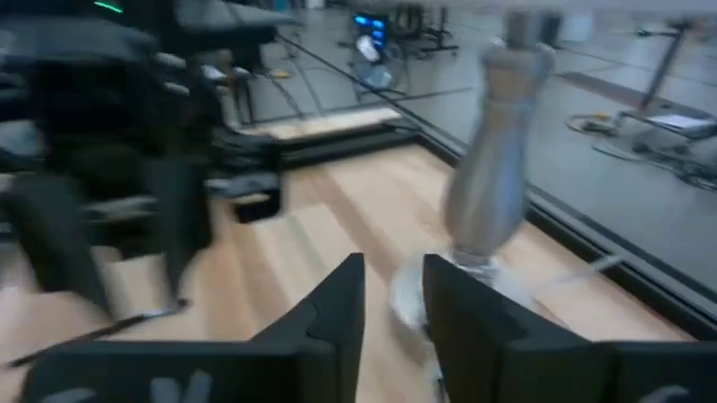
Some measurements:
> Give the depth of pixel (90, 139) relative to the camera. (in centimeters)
17.1 centimeters.
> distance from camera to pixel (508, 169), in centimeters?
About 23.7 centimeters.
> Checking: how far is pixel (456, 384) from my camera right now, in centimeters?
That's 7.9 centimeters.
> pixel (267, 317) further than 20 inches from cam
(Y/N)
N
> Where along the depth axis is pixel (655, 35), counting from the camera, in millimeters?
4196 millimeters or so.
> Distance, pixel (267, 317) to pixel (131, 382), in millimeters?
322 millimeters
